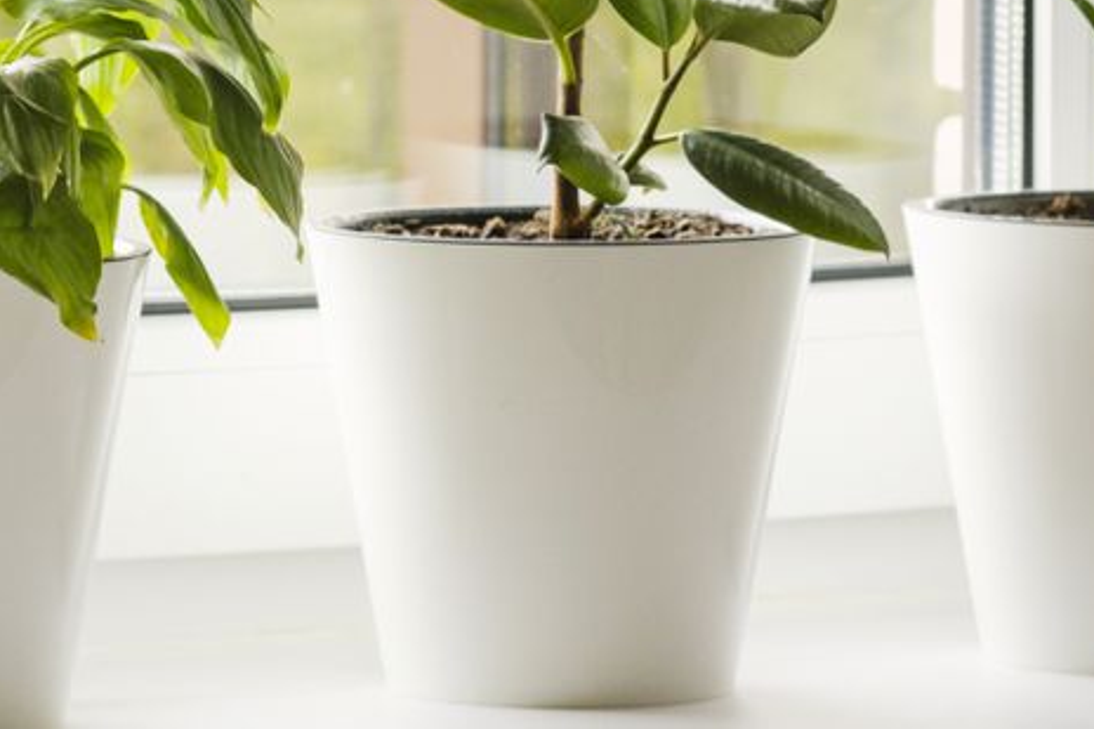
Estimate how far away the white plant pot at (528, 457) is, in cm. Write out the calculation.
Edge pixels: (519, 204), (519, 707)
Real size ≈ 14.5 cm
Size in pixels = 707 - 204 = 503 px
Focal length ≈ 7540 px
Distance = focal length · real size / size in pixels = 7540 · 14.5 / 503 = 217.4 cm
